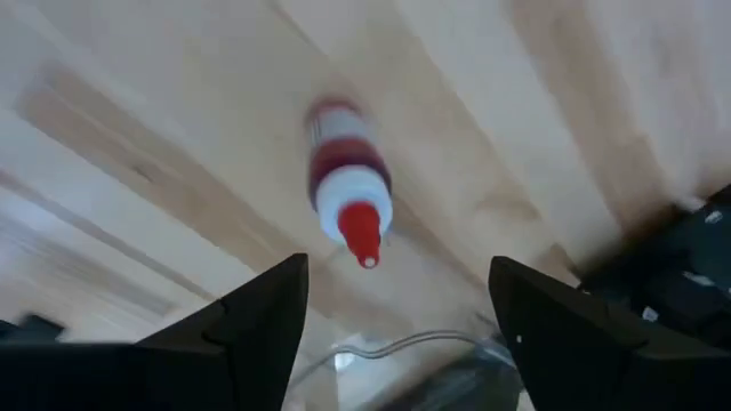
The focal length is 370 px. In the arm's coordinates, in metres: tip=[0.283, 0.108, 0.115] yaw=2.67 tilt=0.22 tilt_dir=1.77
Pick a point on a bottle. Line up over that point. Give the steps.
Bottle: pixel (348, 183)
Going straight down, the gripper lands at: (384, 217)
Offset right in the image ~ -0.012 m
Offset up in the image ~ 0.011 m
Image right, in the arm's axes = (cos(yaw), sin(yaw)) = (cos(2.67), sin(2.67)) = (-0.891, 0.454)
Image up, in the arm's axes = (-sin(yaw), cos(yaw)) = (-0.454, -0.891)
Move = offset right * image right + offset up * image up = -0.012 * (-0.891, 0.454) + 0.011 * (-0.454, -0.891) = (0.006, -0.015) m
Goal = tip + move = (0.283, 0.108) + (0.006, -0.015) = (0.289, 0.093) m
Distance to move = sqrt(0.006**2 + (-0.015)**2) = 0.016 m
Lined up before the move (within 0.02 m)? 0.016 < 0.02, so yes
